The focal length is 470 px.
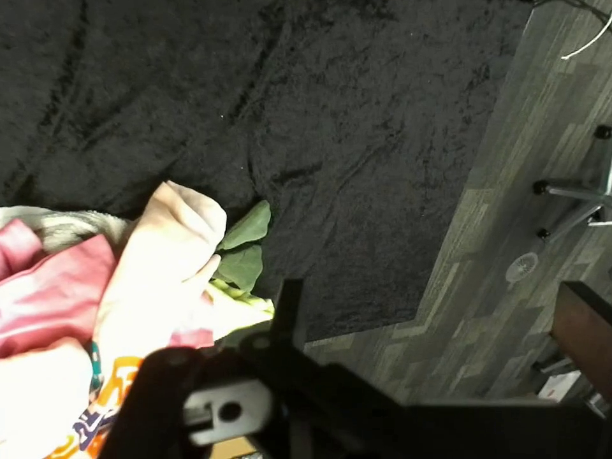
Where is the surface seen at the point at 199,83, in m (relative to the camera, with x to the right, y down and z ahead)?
(-0.110, -0.152, 0.500)

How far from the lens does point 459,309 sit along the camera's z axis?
2235mm

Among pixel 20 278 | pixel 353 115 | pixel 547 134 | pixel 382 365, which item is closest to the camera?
pixel 20 278

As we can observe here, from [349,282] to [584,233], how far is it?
1949 mm

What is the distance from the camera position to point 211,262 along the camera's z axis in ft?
1.900

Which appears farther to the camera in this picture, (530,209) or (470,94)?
(530,209)

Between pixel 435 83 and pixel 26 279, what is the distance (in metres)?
0.510

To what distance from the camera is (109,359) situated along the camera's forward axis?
519 millimetres

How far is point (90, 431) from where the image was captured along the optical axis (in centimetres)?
53.9

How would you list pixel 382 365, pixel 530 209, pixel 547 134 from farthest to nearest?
1. pixel 382 365
2. pixel 530 209
3. pixel 547 134

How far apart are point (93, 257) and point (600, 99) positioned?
6.279 feet

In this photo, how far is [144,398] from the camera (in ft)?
0.319

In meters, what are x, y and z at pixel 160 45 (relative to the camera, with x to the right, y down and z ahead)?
(-0.140, -0.178, 0.467)

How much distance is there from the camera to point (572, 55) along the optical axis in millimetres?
1574

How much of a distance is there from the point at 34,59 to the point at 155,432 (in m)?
0.456

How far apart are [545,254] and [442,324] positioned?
0.613 metres

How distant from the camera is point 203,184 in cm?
57.3

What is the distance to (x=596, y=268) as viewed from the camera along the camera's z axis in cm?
245.0

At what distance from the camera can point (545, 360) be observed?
2.492m

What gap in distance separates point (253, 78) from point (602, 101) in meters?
1.772

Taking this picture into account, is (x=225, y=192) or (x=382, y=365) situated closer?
(x=225, y=192)

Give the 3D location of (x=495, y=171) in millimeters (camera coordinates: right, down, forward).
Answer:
(737, -227, 1767)
